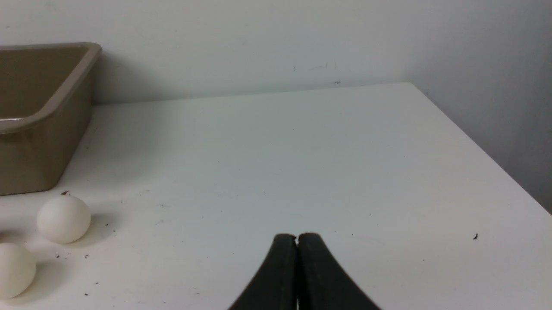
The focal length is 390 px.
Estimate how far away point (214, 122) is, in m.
0.51
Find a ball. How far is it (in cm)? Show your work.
Location: (64, 213)
Opposite edges: (63, 195), (63, 243)
Size in the image = 243 - 195 = 48 px
Real size ≈ 3.9 cm
Depth = focal length * real size / size in the image = 390 * 3.9 / 48 = 31.7 cm
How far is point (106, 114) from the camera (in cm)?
53.0
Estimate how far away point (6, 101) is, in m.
0.51
